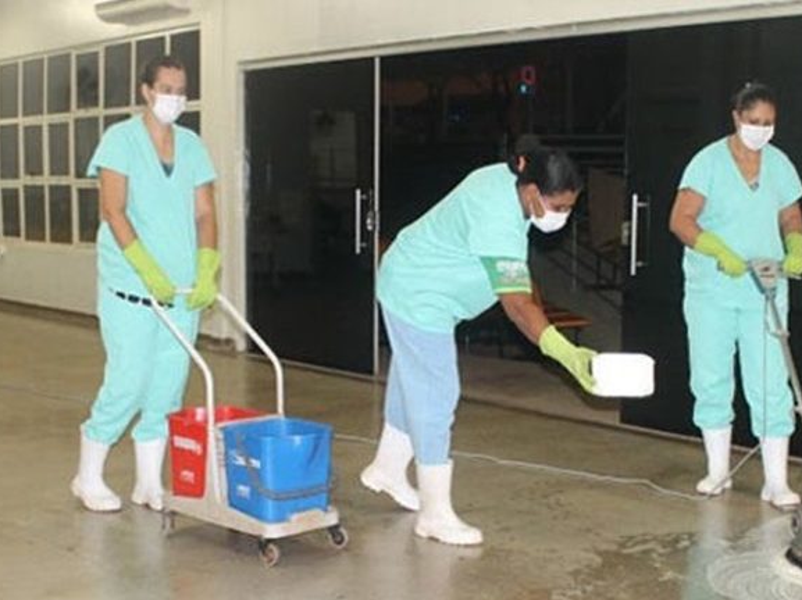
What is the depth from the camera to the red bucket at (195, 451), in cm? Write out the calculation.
Edge pixels: (170, 416), (262, 416)
Real size across the line of sight ~ 28.5 cm
Size in the image = 262 - 170 = 92 px
Focal length ~ 1200 px
Depth = focal length * real size / size in the image = 1200 * 28.5 / 92 = 371.7 cm
